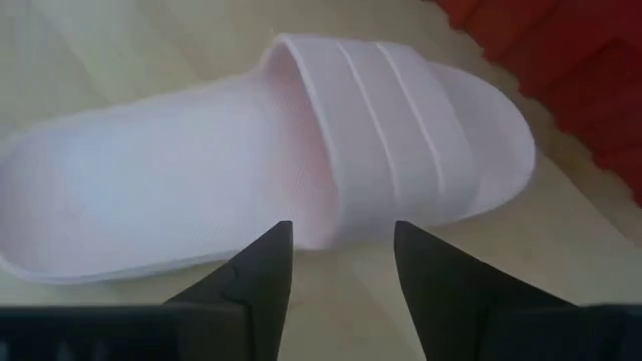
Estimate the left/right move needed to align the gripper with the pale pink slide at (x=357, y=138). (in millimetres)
Seen from the wrist camera, the pale pink slide at (x=357, y=138) is offset from the fingertips by 3 millimeters to the right.

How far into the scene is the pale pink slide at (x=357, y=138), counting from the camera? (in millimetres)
Along the camera's viewing axis, the pale pink slide at (x=357, y=138) is 122 millimeters out.

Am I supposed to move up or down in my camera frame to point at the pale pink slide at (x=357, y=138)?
The gripper, to aim squarely at the pale pink slide at (x=357, y=138), must move in the image up.

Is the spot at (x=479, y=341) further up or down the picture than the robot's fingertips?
In the picture, the spot at (x=479, y=341) appears further down.

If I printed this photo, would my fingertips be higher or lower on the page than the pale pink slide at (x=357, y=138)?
In the photo, the fingertips appear lower than the pale pink slide at (x=357, y=138).

